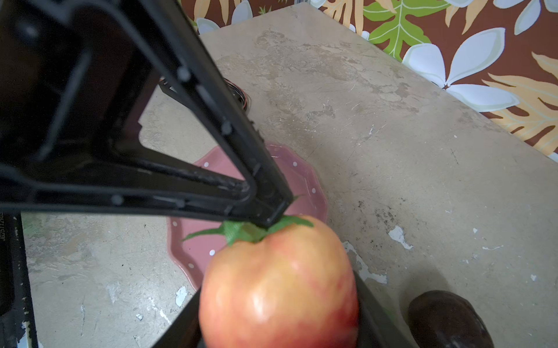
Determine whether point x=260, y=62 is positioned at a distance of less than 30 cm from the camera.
No
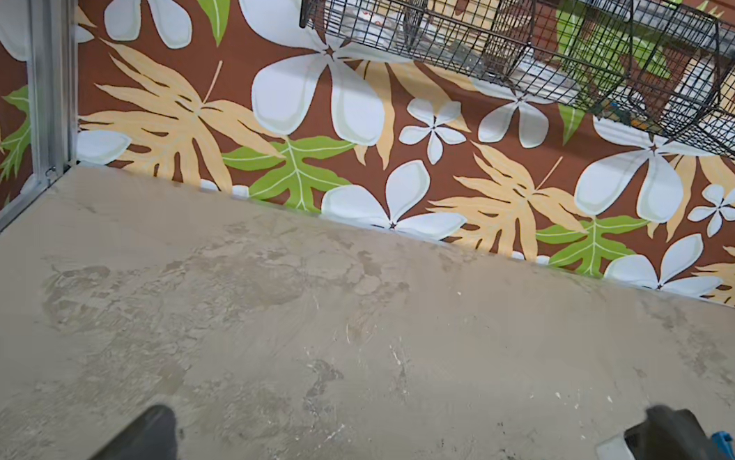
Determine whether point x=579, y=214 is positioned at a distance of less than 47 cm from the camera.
No
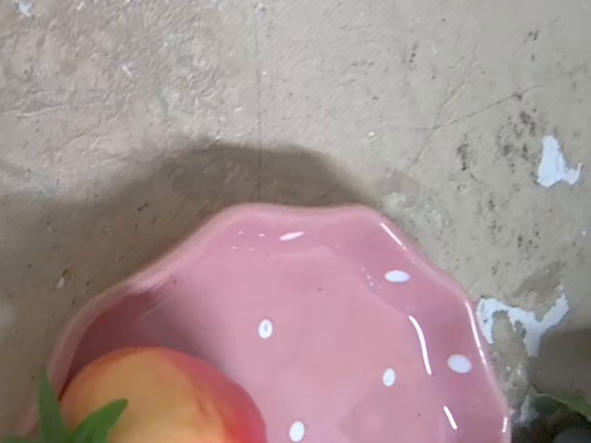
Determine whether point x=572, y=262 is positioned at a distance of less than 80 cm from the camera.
Yes
